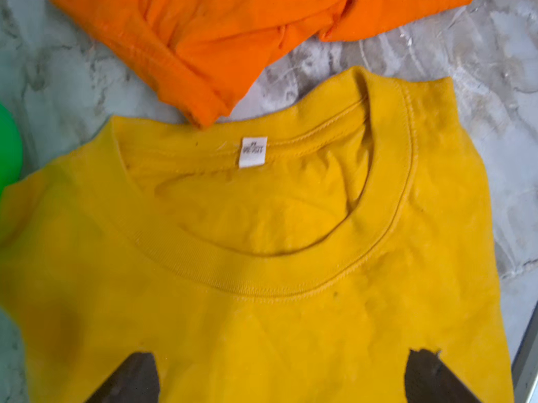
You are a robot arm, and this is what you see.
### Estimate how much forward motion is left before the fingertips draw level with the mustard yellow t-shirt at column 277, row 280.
3.0 in

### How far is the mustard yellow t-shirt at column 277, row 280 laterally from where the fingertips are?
left: 0.2 in

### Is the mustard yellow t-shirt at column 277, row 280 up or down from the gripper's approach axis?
down

